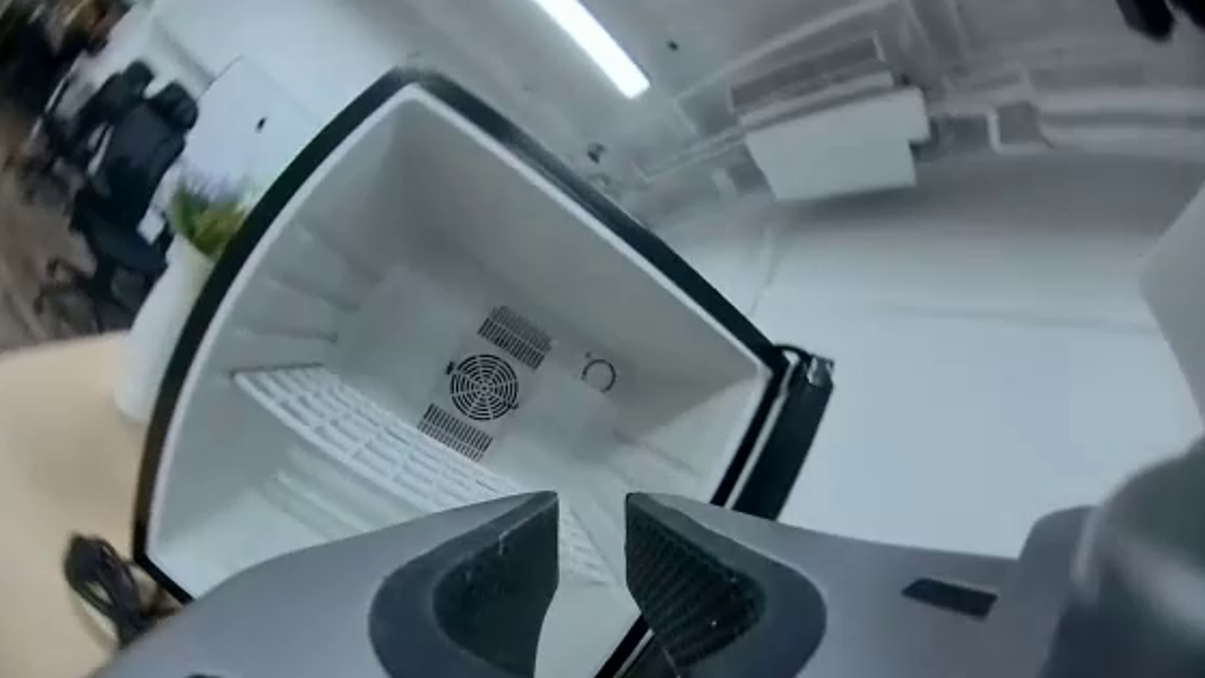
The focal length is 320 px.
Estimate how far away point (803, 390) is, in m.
0.241
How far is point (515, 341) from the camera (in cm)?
40.4
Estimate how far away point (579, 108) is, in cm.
248.0
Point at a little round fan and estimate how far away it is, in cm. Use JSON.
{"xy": [476, 382], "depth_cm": 37.6}
